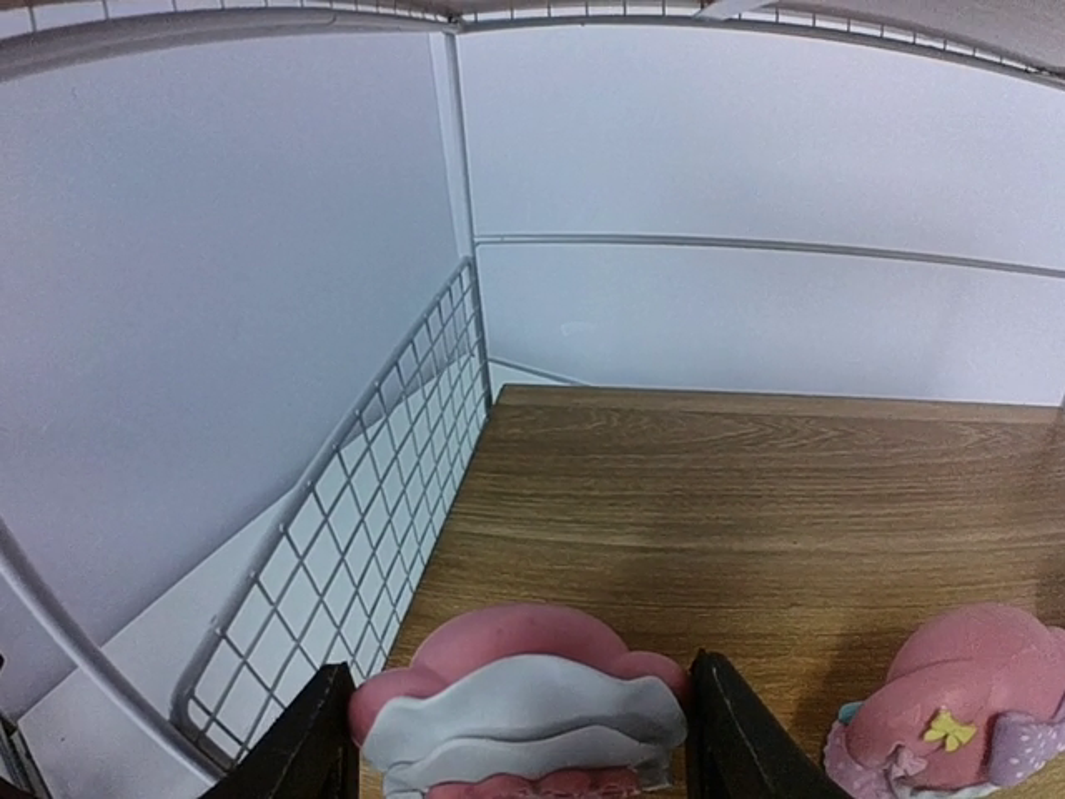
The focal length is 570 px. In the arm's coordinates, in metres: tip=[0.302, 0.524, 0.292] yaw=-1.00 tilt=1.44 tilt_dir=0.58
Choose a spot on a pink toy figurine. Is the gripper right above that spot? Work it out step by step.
Pink toy figurine: at (523, 699)
Spot straight below the gripper: (517, 692)
Offset right in the picture ≈ 0.003 m
Offset up in the picture ≈ -0.012 m
Picture right, in the arm's axes = (cos(yaw), sin(yaw)) = (cos(-1.00), sin(-1.00)) = (0.540, -0.841)
Picture up, in the arm's axes = (-sin(yaw), cos(yaw)) = (0.841, 0.540)
Move = offset right × picture right + offset up × picture up = 0.003 × (0.540, -0.841) + (-0.012) × (0.841, 0.540) = (-0.008, -0.009) m
Goal = tip + move = (0.302, 0.524) + (-0.008, -0.009) = (0.294, 0.515) m
Distance to move = √((-0.008)² + (-0.009)²) = 0.012 m
Lined up (within 0.02 m)? 0.012 < 0.02, so yes
